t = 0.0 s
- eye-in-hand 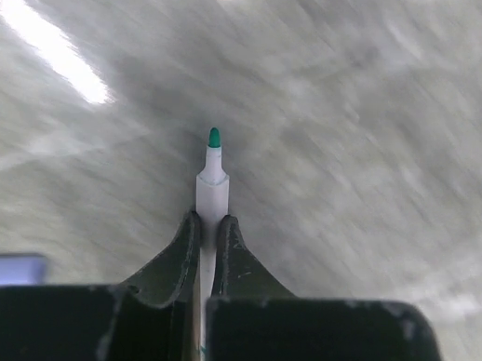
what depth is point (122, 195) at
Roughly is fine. ~0.14 m
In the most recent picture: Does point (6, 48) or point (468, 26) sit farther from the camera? point (468, 26)
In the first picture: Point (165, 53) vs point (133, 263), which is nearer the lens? point (165, 53)
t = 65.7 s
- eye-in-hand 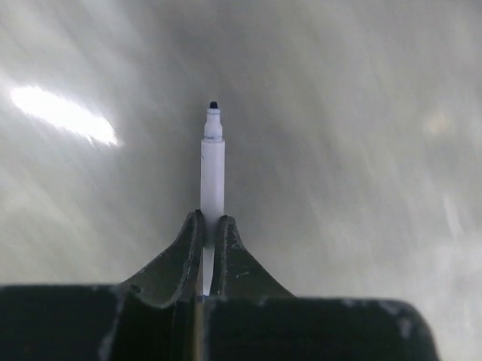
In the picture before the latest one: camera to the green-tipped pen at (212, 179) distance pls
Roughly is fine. ~0.14 m
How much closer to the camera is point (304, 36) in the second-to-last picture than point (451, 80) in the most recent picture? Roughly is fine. 0.02 m
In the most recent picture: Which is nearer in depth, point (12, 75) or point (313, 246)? point (12, 75)
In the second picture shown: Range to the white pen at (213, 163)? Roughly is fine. ~0.14 m
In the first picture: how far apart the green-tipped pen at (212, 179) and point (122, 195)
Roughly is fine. ~0.04 m
